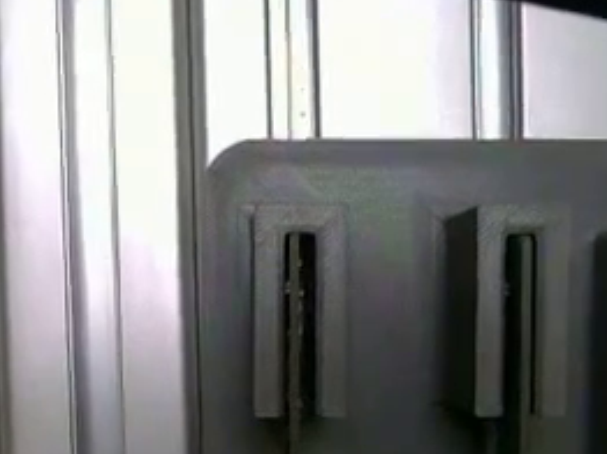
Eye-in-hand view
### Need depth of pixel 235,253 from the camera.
17.2 cm

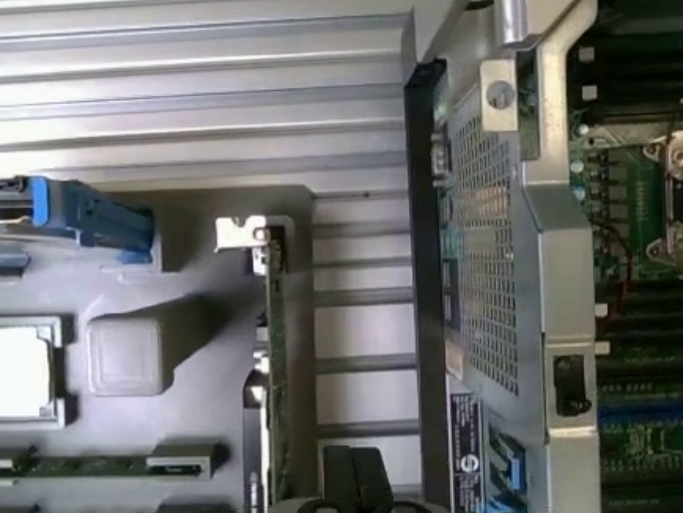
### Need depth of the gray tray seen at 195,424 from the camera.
35.0 cm

